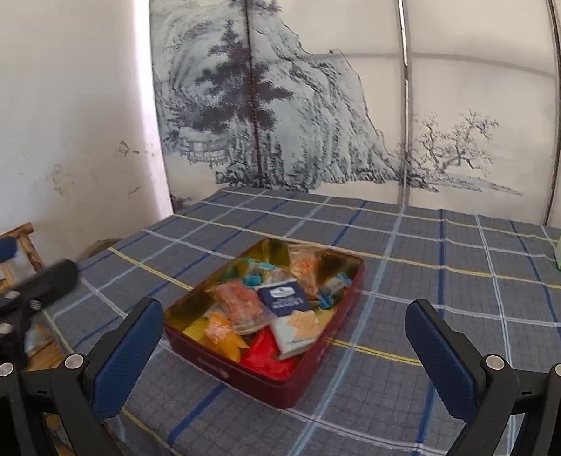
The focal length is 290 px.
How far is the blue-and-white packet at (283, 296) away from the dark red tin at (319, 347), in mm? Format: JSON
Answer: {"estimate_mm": 98}
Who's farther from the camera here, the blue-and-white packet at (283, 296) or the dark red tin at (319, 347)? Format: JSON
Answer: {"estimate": "blue-and-white packet"}
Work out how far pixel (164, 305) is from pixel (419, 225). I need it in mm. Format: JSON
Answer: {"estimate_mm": 538}
